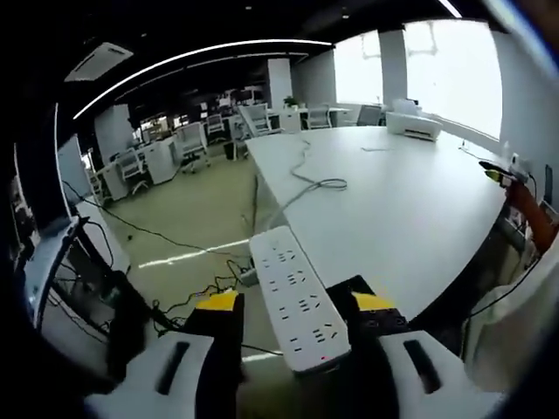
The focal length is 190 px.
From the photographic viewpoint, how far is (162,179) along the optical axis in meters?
2.73

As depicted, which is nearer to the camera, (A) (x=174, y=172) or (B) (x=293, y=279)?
(B) (x=293, y=279)

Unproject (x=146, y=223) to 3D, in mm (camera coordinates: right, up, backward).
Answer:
(-1783, -164, -1732)

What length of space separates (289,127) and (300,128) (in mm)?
206

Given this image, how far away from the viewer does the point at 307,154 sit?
692 millimetres

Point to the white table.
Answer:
(402, 209)

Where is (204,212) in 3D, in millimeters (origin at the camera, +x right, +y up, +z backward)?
(-927, -31, -1813)

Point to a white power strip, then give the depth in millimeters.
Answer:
(297, 301), 195 millimeters

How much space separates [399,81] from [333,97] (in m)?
2.31

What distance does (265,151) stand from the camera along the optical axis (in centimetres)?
78.4

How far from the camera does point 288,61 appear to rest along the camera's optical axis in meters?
4.34

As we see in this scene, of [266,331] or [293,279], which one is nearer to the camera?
[293,279]

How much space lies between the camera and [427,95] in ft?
6.18

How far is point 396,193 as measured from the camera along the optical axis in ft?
1.31

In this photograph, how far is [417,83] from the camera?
1.93m

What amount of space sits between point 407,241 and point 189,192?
263.0cm

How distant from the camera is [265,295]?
0.683 feet

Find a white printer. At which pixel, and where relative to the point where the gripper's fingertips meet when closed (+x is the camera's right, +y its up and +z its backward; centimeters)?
(412, 124), offset (86.9, 66.1, -87.7)

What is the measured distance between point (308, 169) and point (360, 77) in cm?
412.5

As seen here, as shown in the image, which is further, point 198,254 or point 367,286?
point 198,254
